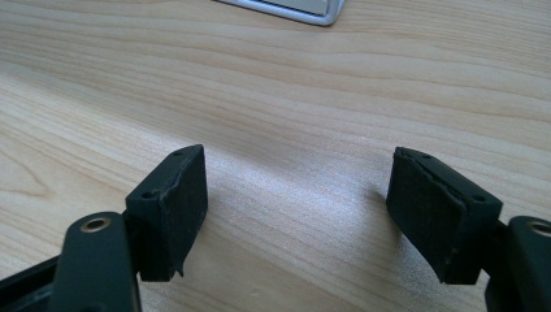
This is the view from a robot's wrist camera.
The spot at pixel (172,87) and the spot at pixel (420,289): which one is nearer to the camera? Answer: spot at pixel (420,289)
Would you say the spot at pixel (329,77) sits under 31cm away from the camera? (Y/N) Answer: Y
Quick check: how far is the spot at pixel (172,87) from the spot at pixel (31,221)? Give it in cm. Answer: 7.5
